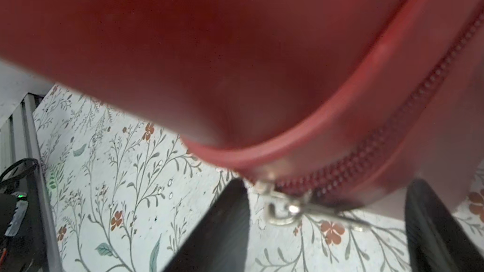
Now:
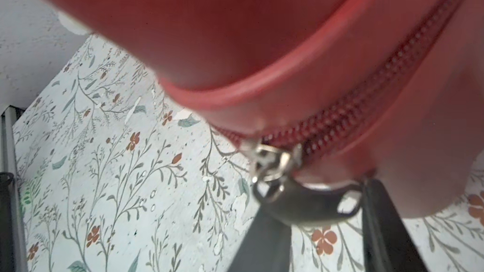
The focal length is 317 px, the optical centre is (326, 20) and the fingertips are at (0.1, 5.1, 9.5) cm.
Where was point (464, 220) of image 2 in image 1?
[465, 216]
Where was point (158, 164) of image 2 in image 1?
[173, 153]
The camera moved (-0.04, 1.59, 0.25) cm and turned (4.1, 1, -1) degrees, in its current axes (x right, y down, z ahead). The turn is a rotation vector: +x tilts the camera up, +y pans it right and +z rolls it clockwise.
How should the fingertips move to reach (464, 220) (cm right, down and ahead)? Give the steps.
In image 1: (465, 216)
Lens distortion: small
With the camera's turn undone = (465, 216) rotated by (-4.1, -1, 1) degrees = (461, 250)
Disparity in y = 250 - 220 = 30 px
Pixels from centre = 250 - 20 = 230 px
Depth = (focal length · move down - pixels from centre · move ahead) / disparity = (317 · 1.59 - 230 · 0.25) / 30 = (504.03 - 57.5) / 30 = 446.53 / 30 = 14.9 cm
Right of the camera ≈ 6.5 cm
Down from the camera ≈ 8.8 cm
Offset = (right, down, depth) - fingertips = (6.5, 8.8, 14.9) - (0.1, 5.1, 9.5) = (6.4, 3.7, 5.4) cm
Would the fingertips close on that exact spot? no
